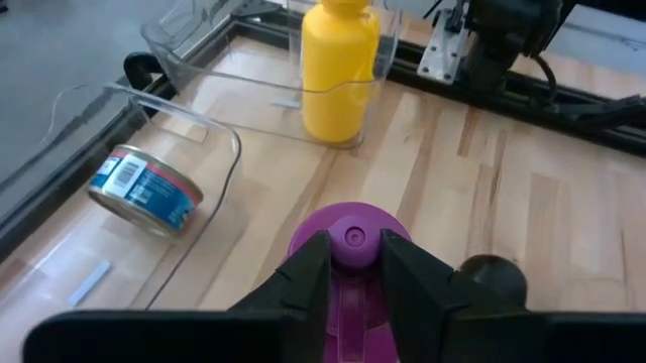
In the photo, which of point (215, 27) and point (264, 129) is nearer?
point (264, 129)

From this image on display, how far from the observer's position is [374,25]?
0.949 ft

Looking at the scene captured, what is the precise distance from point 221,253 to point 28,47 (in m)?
2.323

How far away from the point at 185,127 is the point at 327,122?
175mm

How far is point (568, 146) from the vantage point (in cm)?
40.6

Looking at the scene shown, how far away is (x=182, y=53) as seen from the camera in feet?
1.397

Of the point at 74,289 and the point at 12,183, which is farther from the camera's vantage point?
the point at 12,183

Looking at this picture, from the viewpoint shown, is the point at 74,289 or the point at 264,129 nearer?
the point at 74,289

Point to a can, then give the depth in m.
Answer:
(143, 189), 0.250 m

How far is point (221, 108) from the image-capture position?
0.414 meters

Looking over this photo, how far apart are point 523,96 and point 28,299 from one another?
0.582 metres

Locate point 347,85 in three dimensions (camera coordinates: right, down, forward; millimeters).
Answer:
(21, -95, 311)

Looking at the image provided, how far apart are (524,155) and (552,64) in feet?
0.670

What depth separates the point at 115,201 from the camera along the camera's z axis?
24.7cm

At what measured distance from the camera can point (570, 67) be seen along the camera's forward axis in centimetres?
49.0

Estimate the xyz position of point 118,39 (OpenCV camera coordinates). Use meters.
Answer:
(-1.215, -0.849, 1.897)

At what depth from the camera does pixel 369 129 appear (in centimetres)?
40.6

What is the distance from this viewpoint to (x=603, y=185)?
0.375 meters
